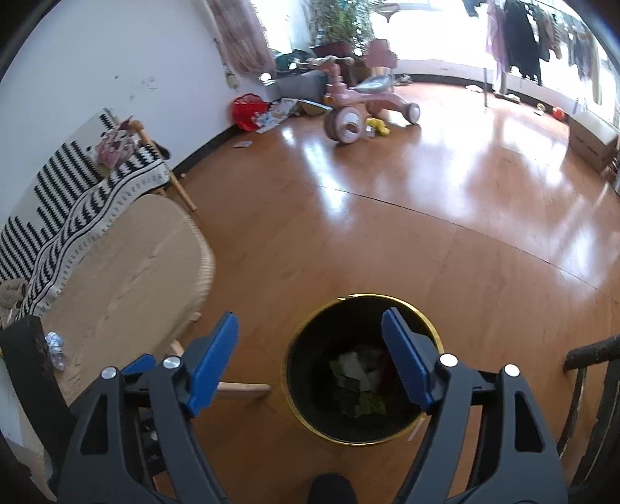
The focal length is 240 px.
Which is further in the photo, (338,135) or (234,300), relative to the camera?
(338,135)

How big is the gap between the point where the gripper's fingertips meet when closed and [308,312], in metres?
0.570

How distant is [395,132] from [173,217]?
1.376 meters

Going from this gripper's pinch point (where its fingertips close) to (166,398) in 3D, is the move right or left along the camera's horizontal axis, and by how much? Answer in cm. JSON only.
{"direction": "left", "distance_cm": 4.6}

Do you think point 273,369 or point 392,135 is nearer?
point 273,369

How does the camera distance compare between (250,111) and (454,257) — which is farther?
(250,111)

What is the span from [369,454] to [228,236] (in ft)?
3.187

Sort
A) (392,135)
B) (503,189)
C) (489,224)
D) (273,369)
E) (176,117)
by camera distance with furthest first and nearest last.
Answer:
(176,117)
(392,135)
(503,189)
(489,224)
(273,369)

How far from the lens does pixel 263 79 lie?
6.474 ft

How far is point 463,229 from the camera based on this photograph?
0.708 m

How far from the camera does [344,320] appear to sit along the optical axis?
0.438 meters

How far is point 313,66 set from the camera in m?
0.939

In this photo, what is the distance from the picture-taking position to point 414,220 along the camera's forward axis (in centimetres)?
79.7

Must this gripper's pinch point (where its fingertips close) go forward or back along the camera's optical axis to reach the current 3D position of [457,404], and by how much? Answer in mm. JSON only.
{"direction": "back", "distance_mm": 78}

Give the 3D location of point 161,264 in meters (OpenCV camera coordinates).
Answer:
(-0.212, 0.015, 0.287)

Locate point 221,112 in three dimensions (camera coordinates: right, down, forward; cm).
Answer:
(-83.4, -131.9, 181.7)

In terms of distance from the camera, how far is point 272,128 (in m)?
1.837

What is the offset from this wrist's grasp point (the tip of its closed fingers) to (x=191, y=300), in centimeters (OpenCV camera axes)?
(-13.1, 1.4, 10.3)

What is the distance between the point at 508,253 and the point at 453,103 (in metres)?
1.673

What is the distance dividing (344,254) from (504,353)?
0.594m

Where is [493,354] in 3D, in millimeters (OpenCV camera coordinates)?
(475, 262, 439)

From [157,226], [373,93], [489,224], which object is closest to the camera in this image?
[157,226]

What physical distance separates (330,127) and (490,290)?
43.46 inches

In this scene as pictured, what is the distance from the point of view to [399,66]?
6.732ft

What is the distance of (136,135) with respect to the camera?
93.1 centimetres

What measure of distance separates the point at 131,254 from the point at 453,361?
0.462m

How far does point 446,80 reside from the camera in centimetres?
184.0
